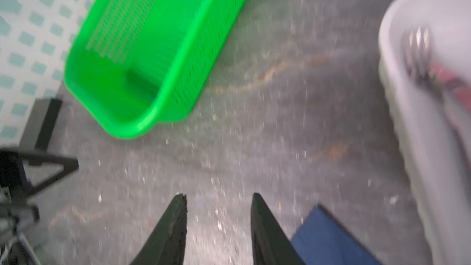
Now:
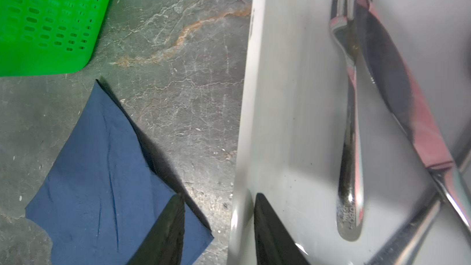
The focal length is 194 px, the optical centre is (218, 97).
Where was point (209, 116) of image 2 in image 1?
[291, 129]
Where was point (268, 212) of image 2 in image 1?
on the gripper
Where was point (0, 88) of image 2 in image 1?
hidden
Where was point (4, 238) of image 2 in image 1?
[73, 237]
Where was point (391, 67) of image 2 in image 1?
[433, 97]
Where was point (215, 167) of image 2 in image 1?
[297, 167]
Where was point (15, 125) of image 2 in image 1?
[106, 135]
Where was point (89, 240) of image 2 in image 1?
hidden
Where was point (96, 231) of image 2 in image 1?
hidden
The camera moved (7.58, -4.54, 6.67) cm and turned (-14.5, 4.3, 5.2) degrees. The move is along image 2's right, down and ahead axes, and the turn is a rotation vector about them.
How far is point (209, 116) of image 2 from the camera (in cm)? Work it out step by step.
Match in image 1: (291, 129)
Lens distortion: small
Corrected for the turn = (291, 129) rotated by (14.5, -4.3, -5.2) degrees = (275, 74)
Shift in x = 275 - 209 = 66 px
Pixels from centre = 275 - 218 = 57 px
Depth = (focal length * move right - pixels from centre * move ahead) / shift = (194 * 7.58 - 57 * 6.67) / 66 = (1470.52 - 380.19) / 66 = 1090.33 / 66 = 16.5 cm
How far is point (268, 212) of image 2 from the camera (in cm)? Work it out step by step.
Match in image 1: it moves with the camera, so can't triangulate
Depth: about 7.8 cm
